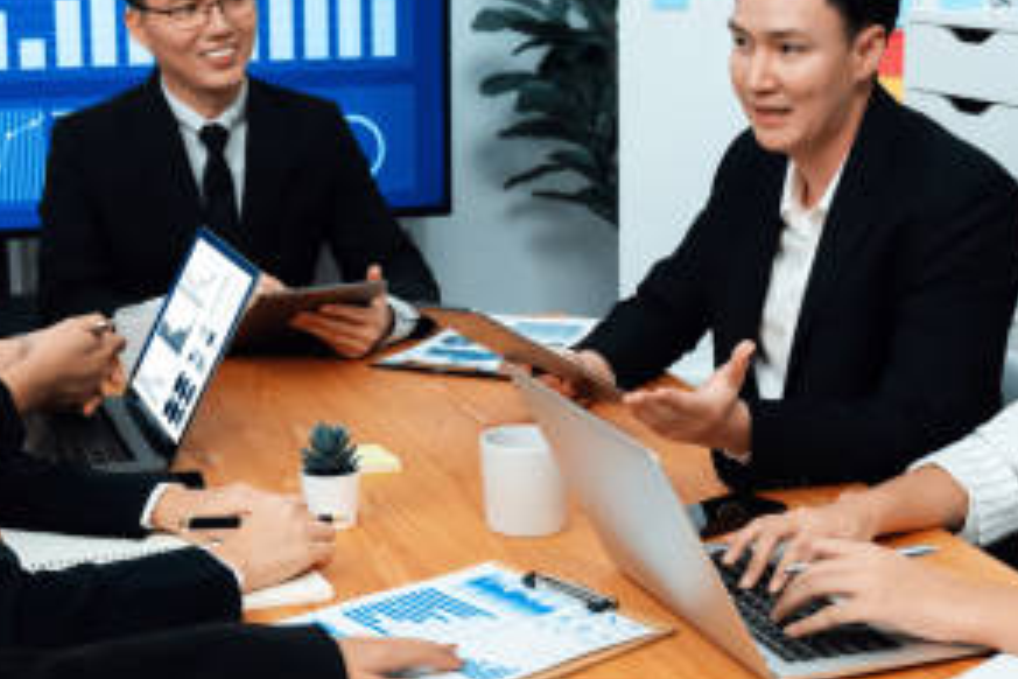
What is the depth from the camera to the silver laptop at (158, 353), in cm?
224.2
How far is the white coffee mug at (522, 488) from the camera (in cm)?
187.6
